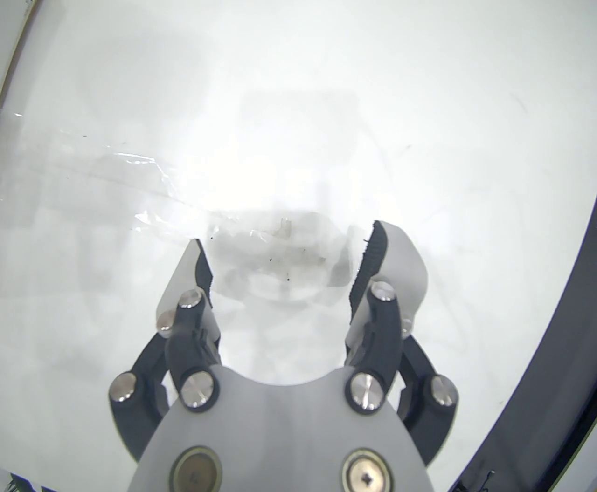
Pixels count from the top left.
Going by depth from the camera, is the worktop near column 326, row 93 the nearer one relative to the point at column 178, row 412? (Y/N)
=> N
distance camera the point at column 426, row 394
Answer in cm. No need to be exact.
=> 6 centimeters
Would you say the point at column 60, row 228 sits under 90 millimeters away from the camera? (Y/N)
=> N
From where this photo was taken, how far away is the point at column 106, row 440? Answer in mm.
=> 157 millimeters
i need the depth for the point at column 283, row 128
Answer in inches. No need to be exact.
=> 5 inches
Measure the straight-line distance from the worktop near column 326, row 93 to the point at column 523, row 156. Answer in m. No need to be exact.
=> 0.14 meters
